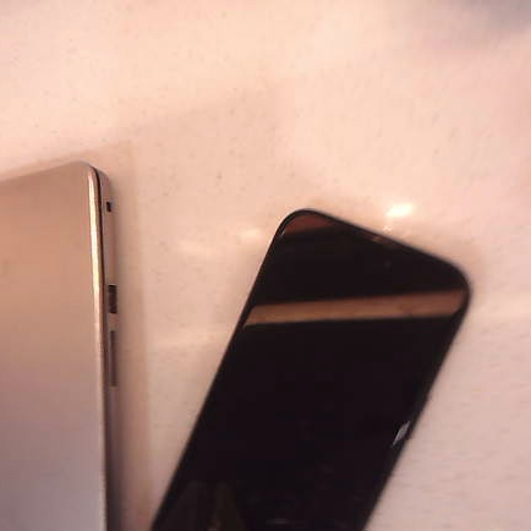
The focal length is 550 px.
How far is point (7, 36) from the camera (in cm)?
31.3
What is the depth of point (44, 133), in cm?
29.8
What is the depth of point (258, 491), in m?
0.23
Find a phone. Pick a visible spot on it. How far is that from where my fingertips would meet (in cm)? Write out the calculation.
Where the fingertips would meet: at (210, 508), depth ≈ 9.6 cm
Phone: at (351, 315), depth ≈ 21.8 cm
Ahead = object depth - fingertip depth = 21.8 - 9.6 = 12.2 cm
Right of the fingertips ≈ 4.4 cm
Down from the fingertips ≈ -2.8 cm
Total distance = √(ahead² + right² + down²) = √(12.2² + 4.4² + (-2.8)²) = 13.3 cm
